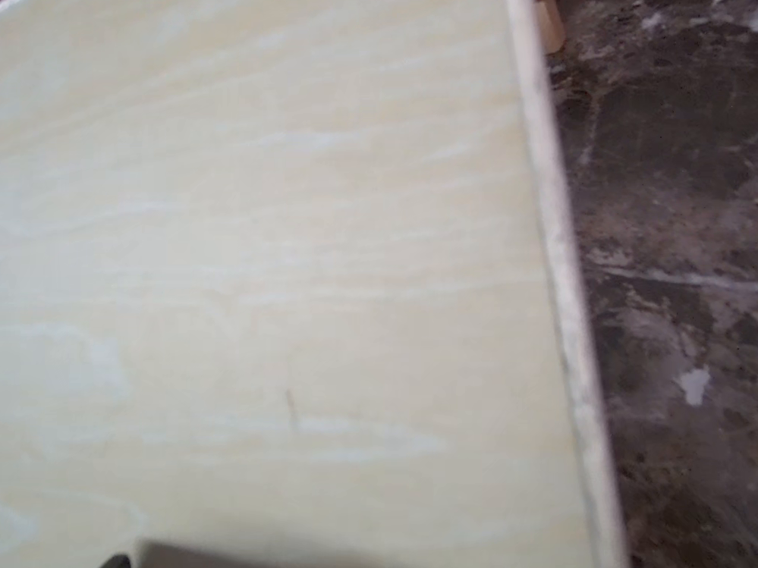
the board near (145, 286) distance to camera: 83 millimeters
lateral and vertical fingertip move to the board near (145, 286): Left: 39 millimeters and up: 44 millimeters
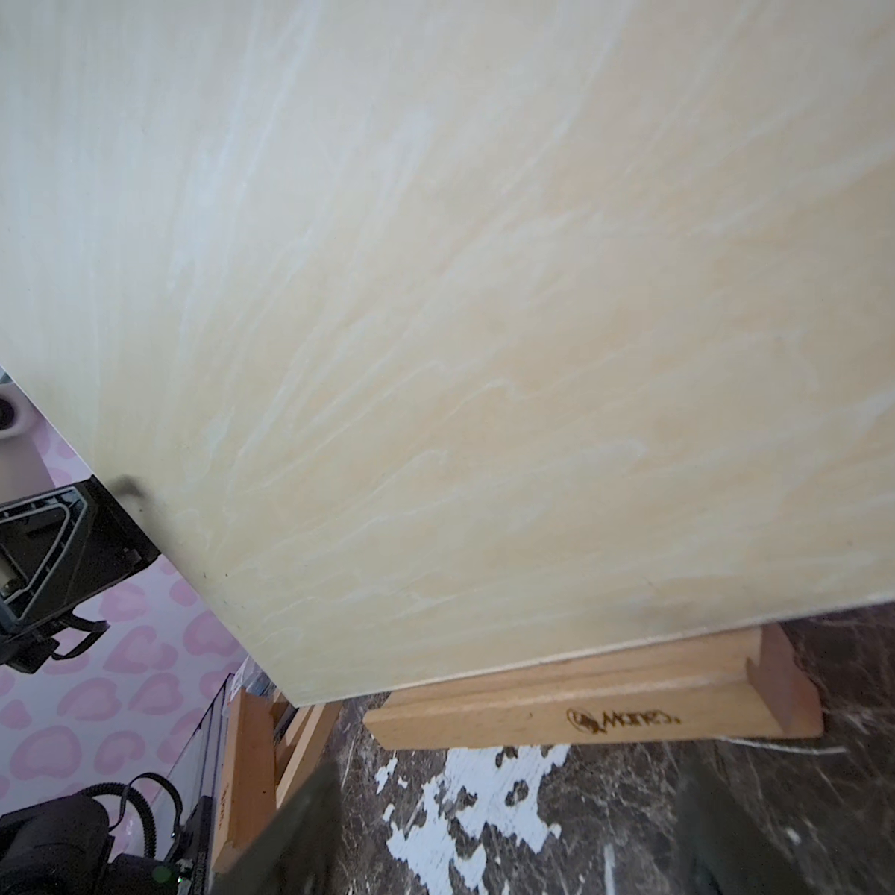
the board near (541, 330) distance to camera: 109 millimeters
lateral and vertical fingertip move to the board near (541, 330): Right: 3 millimeters and up: 61 millimeters
